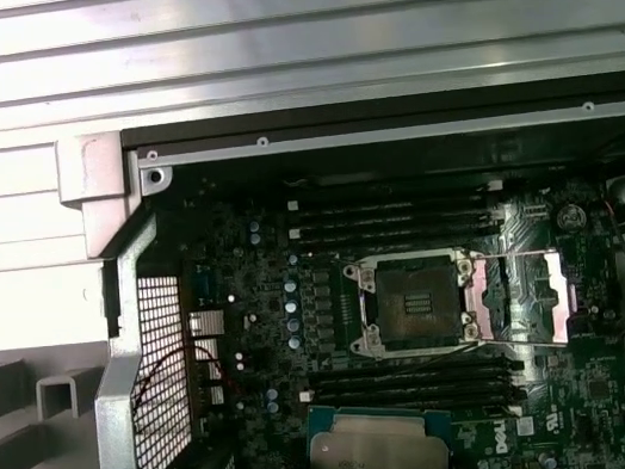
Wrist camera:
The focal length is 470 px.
So how far away from us is the surface at (403, 187) in this picture?

345 mm

From this vantage point, how far off is the surface at (410, 387)?

334 mm

Estimate, in the real 3D scene, the distance from the surface at (341, 345) to the surface at (403, 187).

123 mm

Please report the distance between the lens and the surface at (459, 328).

333 mm

Is the surface at (65, 32) nearer to the point the photo was taken from than the surface at (203, 328)?

No

